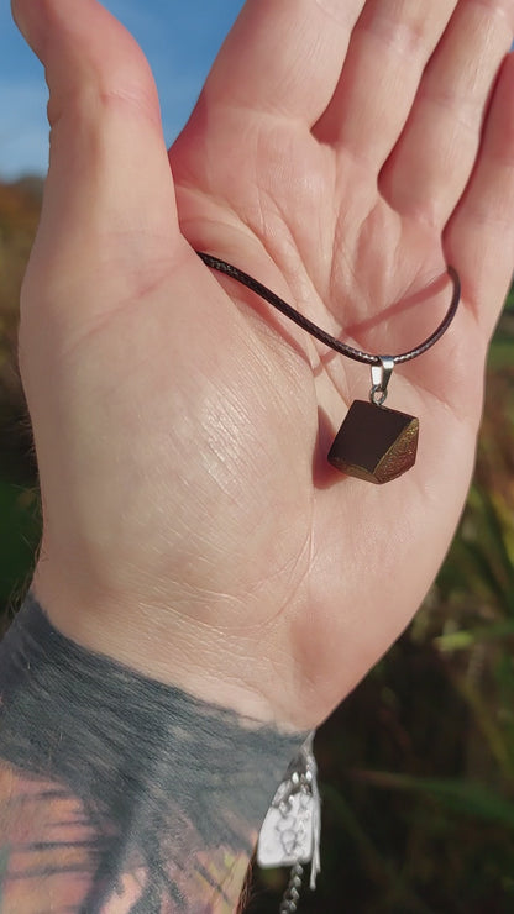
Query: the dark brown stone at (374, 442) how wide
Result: 19 millimetres.
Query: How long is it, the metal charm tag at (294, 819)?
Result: 30 millimetres.
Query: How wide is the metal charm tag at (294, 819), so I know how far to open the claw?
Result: 12 millimetres.
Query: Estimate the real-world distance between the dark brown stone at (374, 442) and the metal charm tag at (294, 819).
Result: 92 millimetres.
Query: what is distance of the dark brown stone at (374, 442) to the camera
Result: 268 millimetres.
